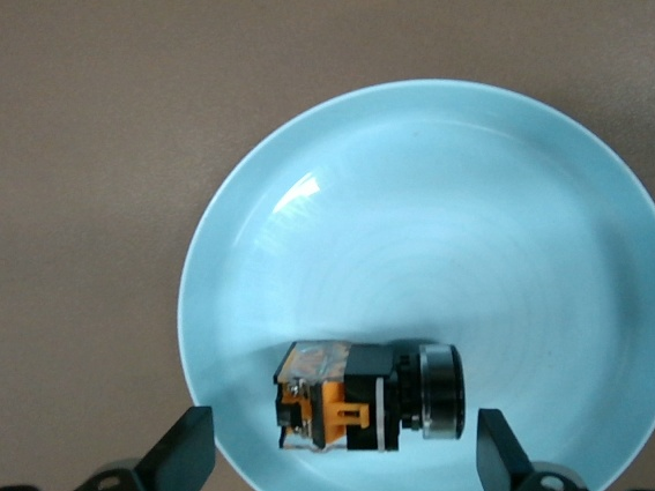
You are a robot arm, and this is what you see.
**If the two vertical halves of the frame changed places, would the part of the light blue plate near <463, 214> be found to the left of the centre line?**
yes

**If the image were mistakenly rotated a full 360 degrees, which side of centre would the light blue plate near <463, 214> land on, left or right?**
right

